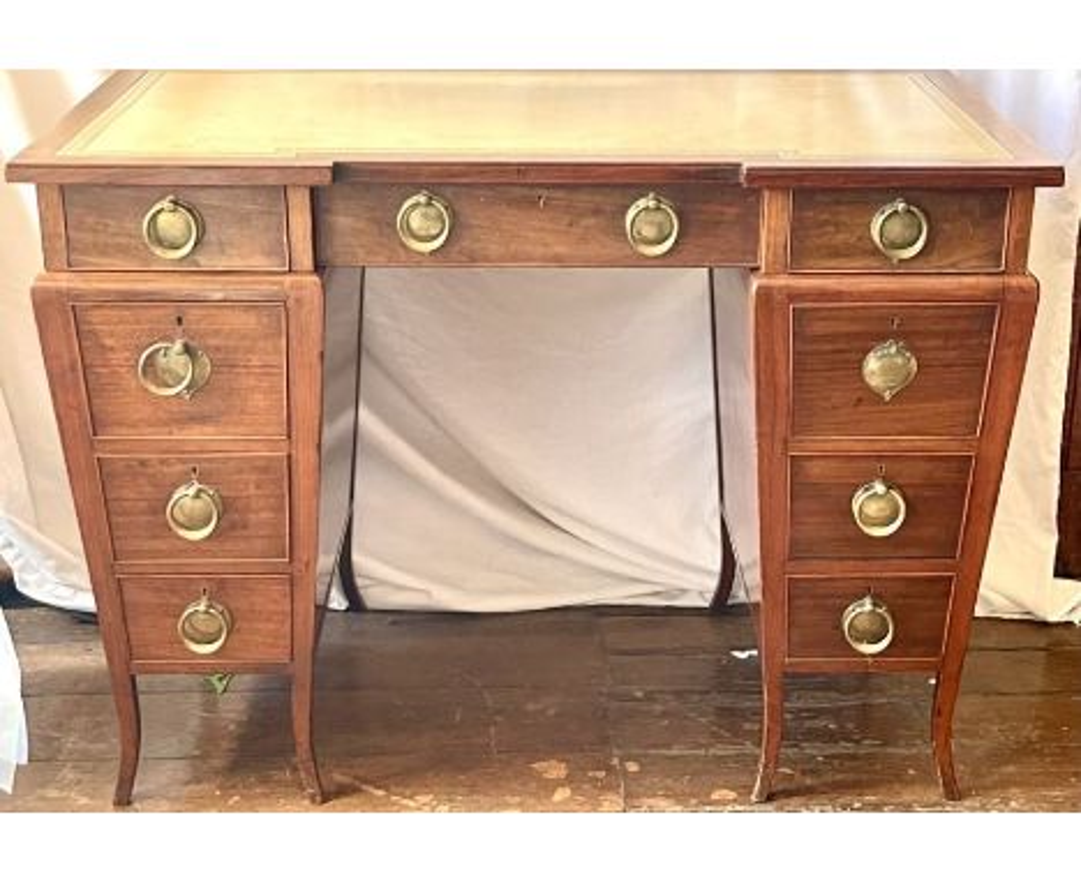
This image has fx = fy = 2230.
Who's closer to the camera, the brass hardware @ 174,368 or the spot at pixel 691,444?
the brass hardware @ 174,368
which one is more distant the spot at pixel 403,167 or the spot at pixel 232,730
the spot at pixel 232,730
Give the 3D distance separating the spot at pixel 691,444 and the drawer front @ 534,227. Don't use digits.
three feet
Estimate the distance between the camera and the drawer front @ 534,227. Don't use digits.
eight feet
